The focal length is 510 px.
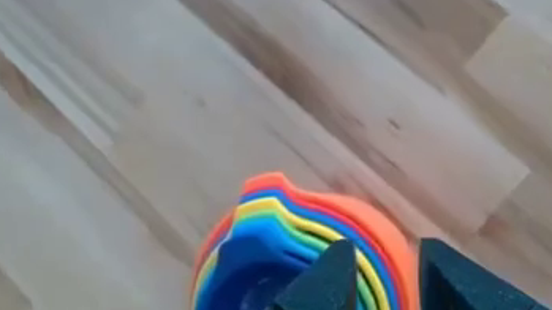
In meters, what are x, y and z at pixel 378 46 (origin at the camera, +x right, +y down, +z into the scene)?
(0.046, -0.048, 0.227)

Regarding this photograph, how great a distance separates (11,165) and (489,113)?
25.9 centimetres

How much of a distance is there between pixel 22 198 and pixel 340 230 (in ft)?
0.69

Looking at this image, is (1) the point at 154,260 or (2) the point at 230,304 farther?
(1) the point at 154,260

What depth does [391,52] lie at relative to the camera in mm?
224

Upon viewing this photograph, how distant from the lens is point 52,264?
0.30 meters

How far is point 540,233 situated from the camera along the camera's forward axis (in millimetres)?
198

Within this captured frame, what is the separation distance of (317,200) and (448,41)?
0.10 metres

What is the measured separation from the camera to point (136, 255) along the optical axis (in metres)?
0.28

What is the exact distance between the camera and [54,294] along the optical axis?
0.30m

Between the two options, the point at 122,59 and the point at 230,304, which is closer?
the point at 230,304

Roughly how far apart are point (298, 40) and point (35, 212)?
0.18 metres

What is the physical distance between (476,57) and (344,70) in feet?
0.19

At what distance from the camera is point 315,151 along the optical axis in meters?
0.24

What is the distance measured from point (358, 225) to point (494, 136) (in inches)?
3.13

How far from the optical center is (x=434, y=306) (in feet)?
0.29

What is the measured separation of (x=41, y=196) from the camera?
0.985 feet

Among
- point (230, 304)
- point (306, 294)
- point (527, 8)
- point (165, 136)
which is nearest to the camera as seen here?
point (306, 294)

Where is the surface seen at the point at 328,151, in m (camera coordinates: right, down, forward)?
(0.025, -0.002, 0.235)

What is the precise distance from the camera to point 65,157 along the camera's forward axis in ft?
0.96

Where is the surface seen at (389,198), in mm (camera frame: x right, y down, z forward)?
(51, 19, 223)

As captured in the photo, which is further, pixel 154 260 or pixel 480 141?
pixel 154 260

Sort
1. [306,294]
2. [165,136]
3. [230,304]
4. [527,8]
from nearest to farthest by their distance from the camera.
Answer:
1. [306,294]
2. [230,304]
3. [527,8]
4. [165,136]
